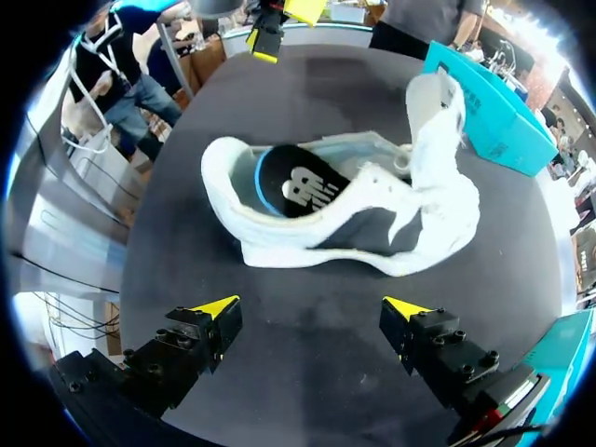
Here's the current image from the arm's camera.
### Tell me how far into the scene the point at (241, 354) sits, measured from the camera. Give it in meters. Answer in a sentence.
In camera coordinates, the point at (241, 354) has a depth of 0.170 m.

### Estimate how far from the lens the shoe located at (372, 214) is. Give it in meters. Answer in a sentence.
The shoe located at (372, 214) is at a depth of 0.128 m.

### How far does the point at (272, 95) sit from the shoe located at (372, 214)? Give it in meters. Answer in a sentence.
The shoe located at (372, 214) and the point at (272, 95) sit about 0.349 m from each other.

